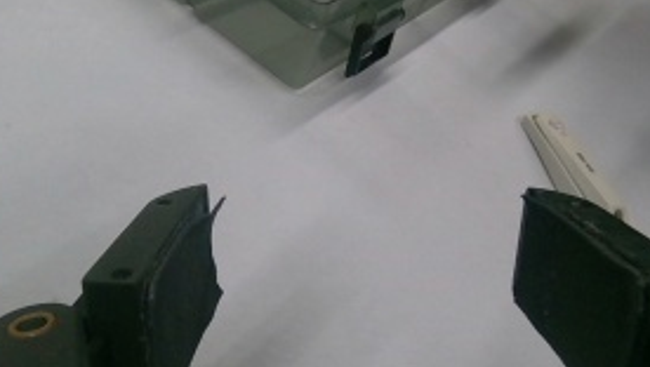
**Question:** Camera distance of the stick at 568,156 (centimetres)?
**Answer:** Depth: 21.2 cm.

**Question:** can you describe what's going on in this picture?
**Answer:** two dark gripper fingers are held open over a plain white surface. part of a see-through greenish-grey container with a black clip shows at the top, and a slim off-white object lies off to the right. nothing is being held between the fingers.

**Question:** Say how far the black latch at 368,45 is from the stick at 568,156. (in centimetres)
**Answer:** Estimated: 9.4 cm.

**Question:** What's the range from the camera to the black latch at 368,45 (centimetres)?
**Answer:** I'd say 20.8 cm.

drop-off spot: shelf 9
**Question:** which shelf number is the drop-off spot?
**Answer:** the drop-off spot is shelf 9.

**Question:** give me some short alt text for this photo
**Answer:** an open black gripper over a white surface, with a clear container and a thin off-white object nearby.

**Question:** How far into the scene is point 401,8, counting from the camera (centimetres)?
**Answer:** Roughly 21.1 cm from the viewpoint.

